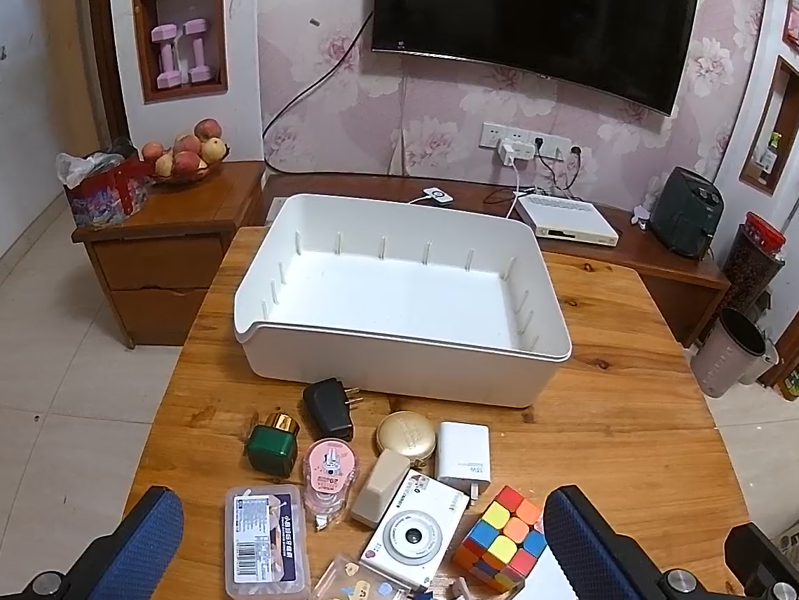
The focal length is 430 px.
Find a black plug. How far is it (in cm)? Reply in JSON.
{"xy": [329, 408], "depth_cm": 37.3}
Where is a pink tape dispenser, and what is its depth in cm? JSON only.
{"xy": [331, 473], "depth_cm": 33.9}
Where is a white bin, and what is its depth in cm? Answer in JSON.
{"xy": [401, 297], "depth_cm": 51.1}
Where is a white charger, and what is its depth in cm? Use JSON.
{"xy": [464, 453], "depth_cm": 34.6}
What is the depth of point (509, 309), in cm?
50.7
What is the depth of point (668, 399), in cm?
42.7
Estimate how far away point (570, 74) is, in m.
0.989
